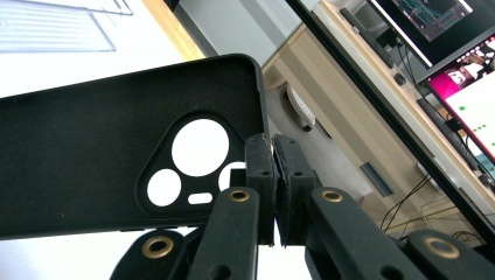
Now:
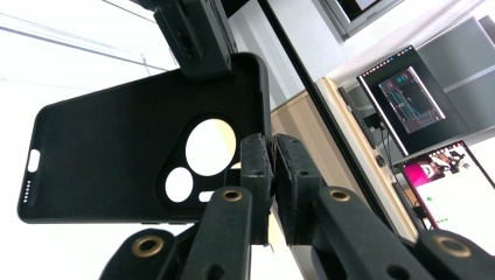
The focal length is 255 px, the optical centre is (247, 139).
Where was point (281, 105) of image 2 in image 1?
[282, 45]
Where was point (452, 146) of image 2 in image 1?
[484, 42]
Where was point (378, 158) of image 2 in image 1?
[397, 76]
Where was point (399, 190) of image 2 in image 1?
[426, 106]
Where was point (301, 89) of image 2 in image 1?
[299, 22]
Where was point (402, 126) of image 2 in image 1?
[421, 35]
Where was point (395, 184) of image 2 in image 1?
[420, 101]
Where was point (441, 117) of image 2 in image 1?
[468, 11]
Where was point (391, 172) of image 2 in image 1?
[415, 89]
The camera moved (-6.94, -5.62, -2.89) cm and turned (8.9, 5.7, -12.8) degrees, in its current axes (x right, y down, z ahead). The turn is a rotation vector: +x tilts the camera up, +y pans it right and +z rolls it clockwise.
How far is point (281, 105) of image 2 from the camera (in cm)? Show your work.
Match in image 1: (282, 45)
Lens distortion: small
Corrected for the turn = (282, 45) rotated by (-8.9, -5.7, 12.8) degrees = (270, 95)
Disparity in x = 270 − 281 = -11 px
Pixels from centre = 270 − 247 = 23 px
Depth = (focal length × move right − pixels from centre × move ahead) / disparity = (255 × (-6.94) − 23 × (-2.89)) / (-11) = (-1769.7 − (-66.47)) / (-11) = -1703.23 / (-11) = 154.8 cm
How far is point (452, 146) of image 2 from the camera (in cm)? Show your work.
Match in image 1: (484, 42)
Lens distortion: small
Corrected for the turn = (484, 42) rotated by (-8.9, -5.7, 12.8) degrees = (444, 136)
Disparity in y = 136 − 146 = -10 px
Pixels from centre = 136 − 139 = -3 px
Depth = (focal length × move down − pixels from centre × move ahead) / disparity = (255 × (-5.62) − (-3) × (-2.89)) / (-10) = (-1433.1 − 8.67) / (-10) = -1441.77 / (-10) = 144.2 cm
